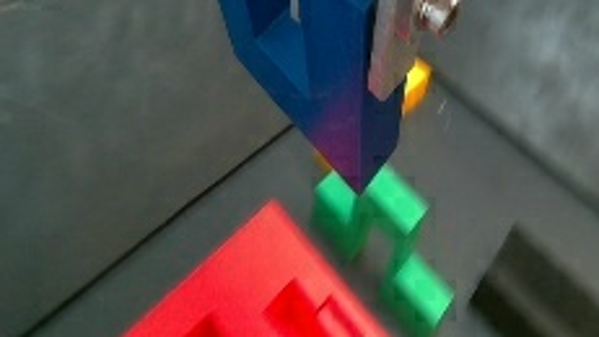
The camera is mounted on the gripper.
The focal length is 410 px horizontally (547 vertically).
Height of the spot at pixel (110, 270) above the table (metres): 0.000
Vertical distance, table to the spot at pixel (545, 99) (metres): 0.048
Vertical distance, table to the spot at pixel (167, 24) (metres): 0.119
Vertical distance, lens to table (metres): 0.387
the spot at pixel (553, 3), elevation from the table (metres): 0.120
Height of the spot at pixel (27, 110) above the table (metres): 0.110
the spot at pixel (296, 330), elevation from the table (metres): 0.023
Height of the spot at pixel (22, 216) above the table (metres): 0.060
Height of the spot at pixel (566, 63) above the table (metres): 0.083
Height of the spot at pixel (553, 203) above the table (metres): 0.000
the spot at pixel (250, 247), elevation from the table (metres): 0.054
